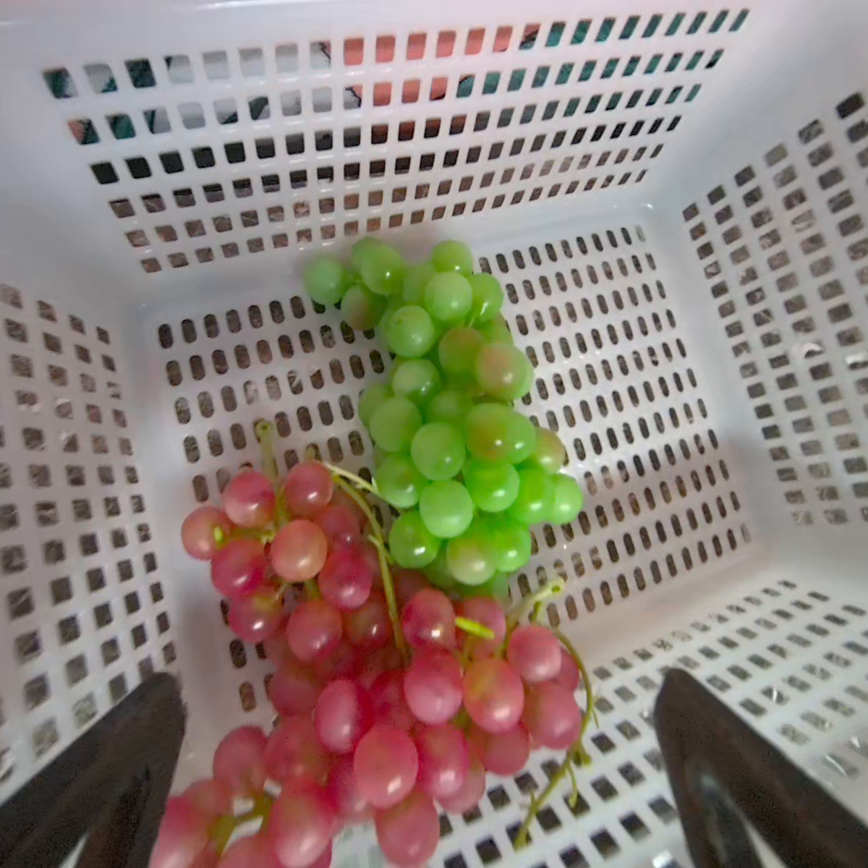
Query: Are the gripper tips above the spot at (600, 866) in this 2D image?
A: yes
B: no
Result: A: yes
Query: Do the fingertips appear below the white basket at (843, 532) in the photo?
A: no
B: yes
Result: B: yes
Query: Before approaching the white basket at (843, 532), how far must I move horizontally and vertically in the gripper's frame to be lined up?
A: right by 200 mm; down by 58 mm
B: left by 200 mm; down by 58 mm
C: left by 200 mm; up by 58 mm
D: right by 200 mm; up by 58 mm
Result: A: right by 200 mm; down by 58 mm
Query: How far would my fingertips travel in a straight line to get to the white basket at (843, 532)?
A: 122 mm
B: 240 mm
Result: B: 240 mm
